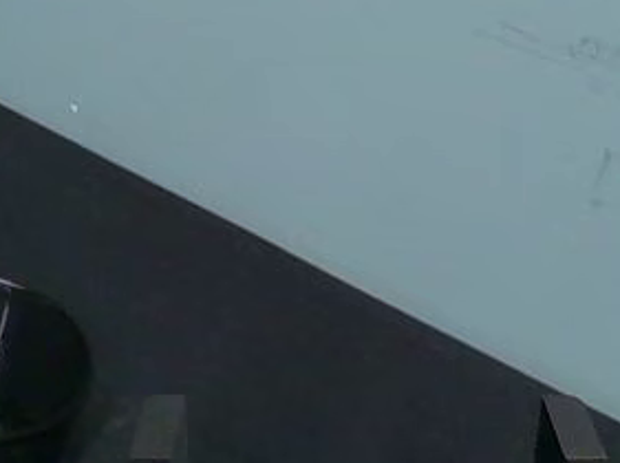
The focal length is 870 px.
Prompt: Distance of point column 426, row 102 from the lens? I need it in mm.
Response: 412

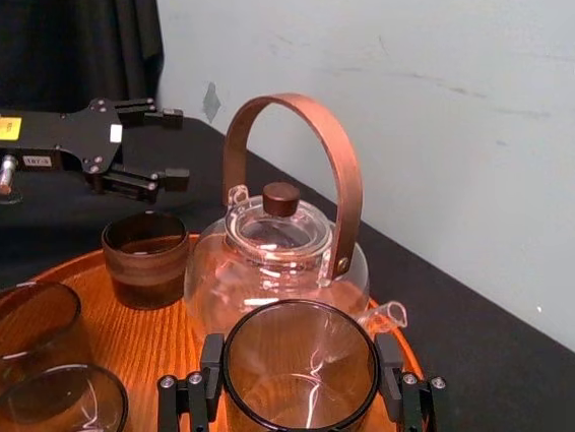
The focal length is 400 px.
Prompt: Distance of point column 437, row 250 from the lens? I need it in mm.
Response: 449

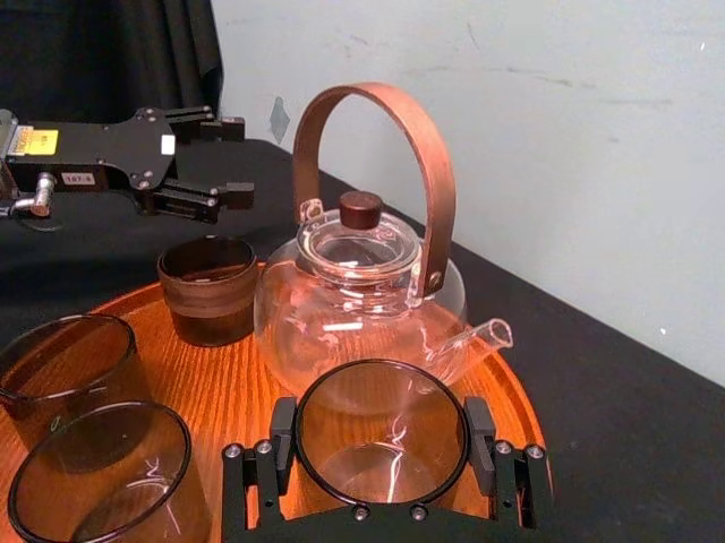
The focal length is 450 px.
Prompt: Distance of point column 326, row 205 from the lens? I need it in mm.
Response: 581

